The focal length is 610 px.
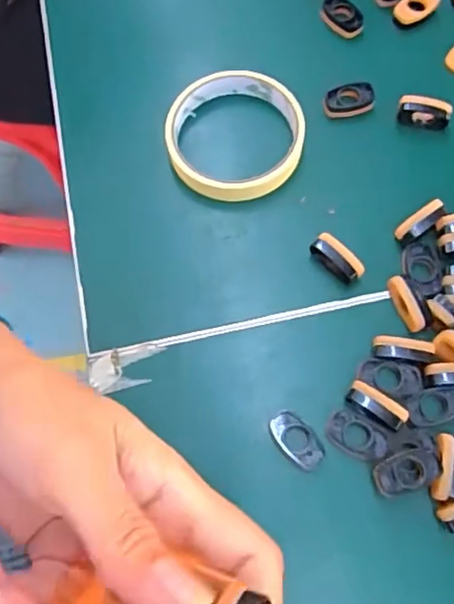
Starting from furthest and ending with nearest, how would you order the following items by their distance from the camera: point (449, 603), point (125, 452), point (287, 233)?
point (287, 233) → point (449, 603) → point (125, 452)

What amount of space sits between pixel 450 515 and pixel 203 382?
0.142m

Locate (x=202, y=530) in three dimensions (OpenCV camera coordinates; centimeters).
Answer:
(-0.8, 7.1, 19.6)

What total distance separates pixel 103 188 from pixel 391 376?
214 mm

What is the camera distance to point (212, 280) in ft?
1.197

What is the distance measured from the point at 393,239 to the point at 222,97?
0.149 meters

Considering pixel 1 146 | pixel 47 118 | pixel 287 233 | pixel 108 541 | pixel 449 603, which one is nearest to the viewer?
pixel 108 541

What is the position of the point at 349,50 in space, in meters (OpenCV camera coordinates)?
(0.085, -0.174, 0.410)

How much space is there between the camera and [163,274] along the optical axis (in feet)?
1.220

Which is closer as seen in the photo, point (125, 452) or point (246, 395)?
point (125, 452)

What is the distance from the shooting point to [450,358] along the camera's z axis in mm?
327

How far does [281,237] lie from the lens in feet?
1.212

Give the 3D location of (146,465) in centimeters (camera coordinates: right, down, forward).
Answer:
(-2.6, 5.2, 19.9)

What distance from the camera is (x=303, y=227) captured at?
1.213 feet

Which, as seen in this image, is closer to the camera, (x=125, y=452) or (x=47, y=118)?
(x=125, y=452)

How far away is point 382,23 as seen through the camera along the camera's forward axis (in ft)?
1.366

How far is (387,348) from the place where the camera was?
32.9 cm

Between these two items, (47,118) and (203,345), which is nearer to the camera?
(203,345)

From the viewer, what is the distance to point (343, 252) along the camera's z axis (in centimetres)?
34.9

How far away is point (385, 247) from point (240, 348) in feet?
0.348

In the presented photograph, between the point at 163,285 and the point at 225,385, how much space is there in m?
0.073

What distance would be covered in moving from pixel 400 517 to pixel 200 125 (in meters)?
0.266

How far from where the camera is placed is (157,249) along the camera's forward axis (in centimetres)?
37.9
